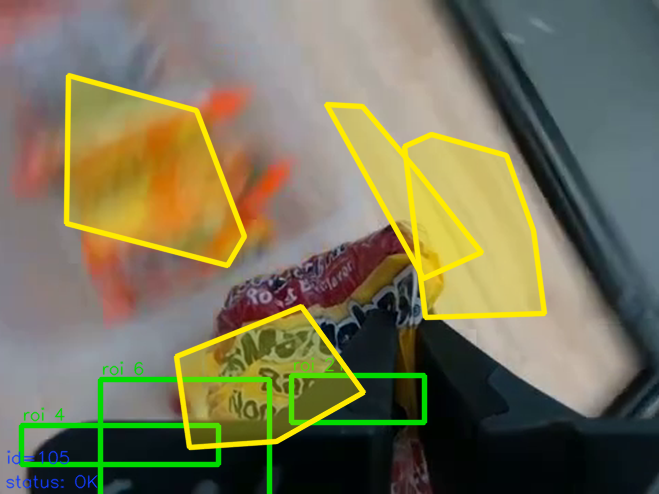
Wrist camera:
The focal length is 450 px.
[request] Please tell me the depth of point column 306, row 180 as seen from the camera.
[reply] 40.2 centimeters
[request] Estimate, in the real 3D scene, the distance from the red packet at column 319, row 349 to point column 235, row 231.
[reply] 27.6 centimeters
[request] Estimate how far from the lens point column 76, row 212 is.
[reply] 34.5 centimeters
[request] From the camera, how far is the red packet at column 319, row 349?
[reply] 11.2 centimeters
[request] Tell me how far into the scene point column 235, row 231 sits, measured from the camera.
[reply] 37.5 centimeters
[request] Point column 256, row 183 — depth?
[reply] 38.9 centimeters
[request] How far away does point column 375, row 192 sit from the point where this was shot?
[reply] 41.9 centimeters
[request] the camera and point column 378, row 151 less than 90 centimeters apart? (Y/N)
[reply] Y
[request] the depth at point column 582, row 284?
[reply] 46.5 centimeters
